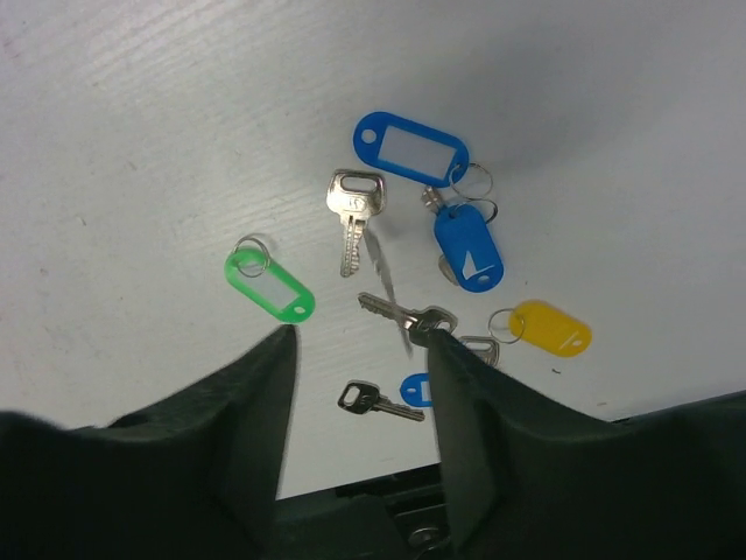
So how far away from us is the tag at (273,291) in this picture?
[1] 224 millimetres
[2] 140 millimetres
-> [1]
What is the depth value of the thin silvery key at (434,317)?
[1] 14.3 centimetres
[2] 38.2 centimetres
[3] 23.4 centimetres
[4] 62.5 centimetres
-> [3]
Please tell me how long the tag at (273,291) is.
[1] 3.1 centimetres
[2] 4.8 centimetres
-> [2]
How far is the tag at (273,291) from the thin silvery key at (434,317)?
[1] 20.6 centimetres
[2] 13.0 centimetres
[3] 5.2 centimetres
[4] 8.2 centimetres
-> [4]
